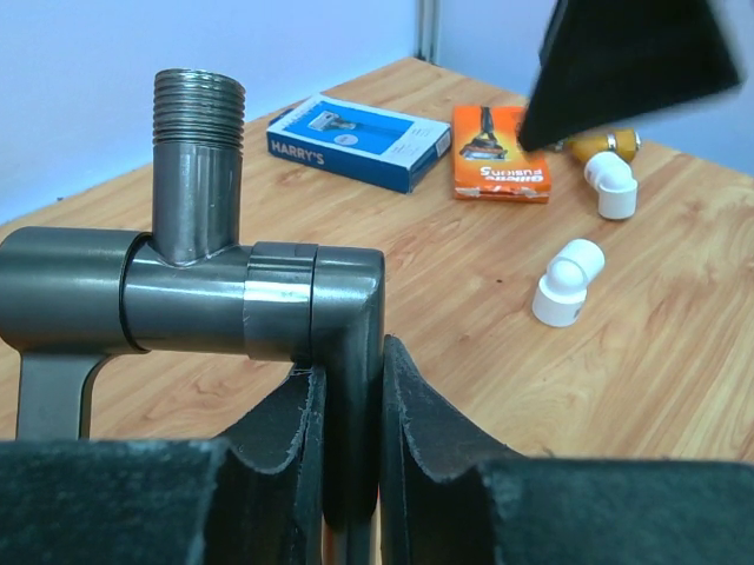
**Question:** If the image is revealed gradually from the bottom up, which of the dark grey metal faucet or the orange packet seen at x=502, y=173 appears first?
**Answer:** the dark grey metal faucet

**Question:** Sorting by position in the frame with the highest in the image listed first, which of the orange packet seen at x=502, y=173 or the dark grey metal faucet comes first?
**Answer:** the orange packet

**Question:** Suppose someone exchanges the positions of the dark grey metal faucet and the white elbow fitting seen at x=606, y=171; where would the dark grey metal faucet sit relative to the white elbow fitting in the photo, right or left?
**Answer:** right

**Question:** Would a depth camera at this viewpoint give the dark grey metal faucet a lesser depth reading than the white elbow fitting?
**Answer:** yes

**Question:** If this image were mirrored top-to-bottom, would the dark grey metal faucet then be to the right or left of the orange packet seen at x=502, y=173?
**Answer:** left

